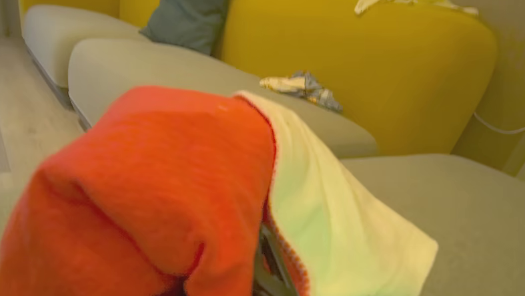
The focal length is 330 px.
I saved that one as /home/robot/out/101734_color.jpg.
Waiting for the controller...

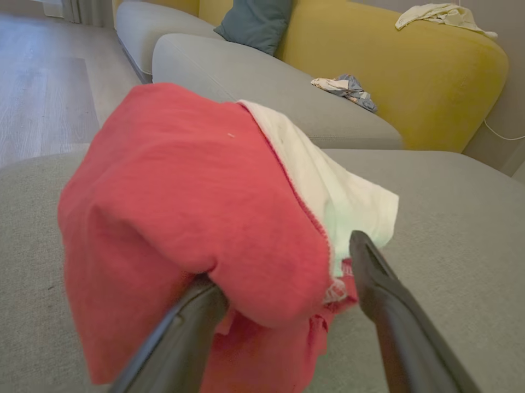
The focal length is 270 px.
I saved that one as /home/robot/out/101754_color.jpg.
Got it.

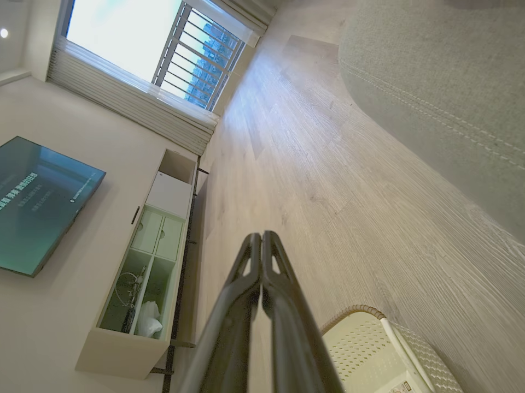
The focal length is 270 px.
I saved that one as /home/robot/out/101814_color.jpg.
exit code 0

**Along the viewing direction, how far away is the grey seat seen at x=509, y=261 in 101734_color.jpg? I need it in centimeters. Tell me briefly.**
35.7 cm.

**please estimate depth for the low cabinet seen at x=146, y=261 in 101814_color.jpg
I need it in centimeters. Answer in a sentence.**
The camera is 162.7 cm from the low cabinet seen at x=146, y=261 in 101814_color.jpg.

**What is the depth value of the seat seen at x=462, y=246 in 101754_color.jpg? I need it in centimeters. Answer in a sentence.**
It's 31.3 cm away.

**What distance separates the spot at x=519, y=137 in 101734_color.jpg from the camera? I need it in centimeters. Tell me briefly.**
100.7 cm from the camera.

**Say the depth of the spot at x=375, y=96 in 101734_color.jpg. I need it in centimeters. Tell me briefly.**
Approximately 99.1 cm.

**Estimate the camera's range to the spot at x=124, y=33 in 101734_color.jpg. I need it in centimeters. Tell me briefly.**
Roughly 155.1 cm.

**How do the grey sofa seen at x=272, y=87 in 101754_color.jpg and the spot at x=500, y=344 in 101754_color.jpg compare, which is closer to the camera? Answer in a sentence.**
It looks like the spot at x=500, y=344 in 101754_color.jpg is nearer.

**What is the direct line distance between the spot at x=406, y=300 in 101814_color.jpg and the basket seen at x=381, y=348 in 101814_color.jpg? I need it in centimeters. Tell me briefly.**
Just about 10.6 cm.

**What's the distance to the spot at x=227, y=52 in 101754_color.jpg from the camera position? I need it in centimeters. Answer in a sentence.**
I'd estimate 113.3 cm.

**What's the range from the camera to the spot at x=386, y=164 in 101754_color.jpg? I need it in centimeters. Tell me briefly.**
Approximately 48.7 cm.

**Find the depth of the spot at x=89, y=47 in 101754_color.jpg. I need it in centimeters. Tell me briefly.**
About 208.5 cm.

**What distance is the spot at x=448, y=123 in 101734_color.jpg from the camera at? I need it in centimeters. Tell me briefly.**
Around 101.4 cm.

